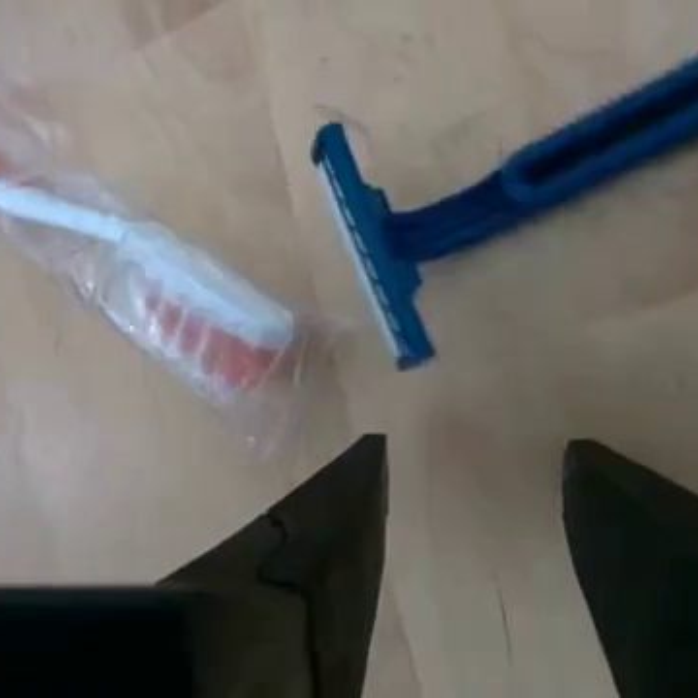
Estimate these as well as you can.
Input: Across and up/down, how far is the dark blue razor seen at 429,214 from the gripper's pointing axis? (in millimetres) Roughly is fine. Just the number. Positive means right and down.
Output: [-8, -40]
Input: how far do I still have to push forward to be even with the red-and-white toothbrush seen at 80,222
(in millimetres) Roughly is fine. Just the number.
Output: 47
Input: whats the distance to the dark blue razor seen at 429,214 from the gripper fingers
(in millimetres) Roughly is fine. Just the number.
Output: 43
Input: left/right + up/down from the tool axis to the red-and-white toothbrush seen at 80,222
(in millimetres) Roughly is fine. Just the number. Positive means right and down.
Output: [-86, -34]
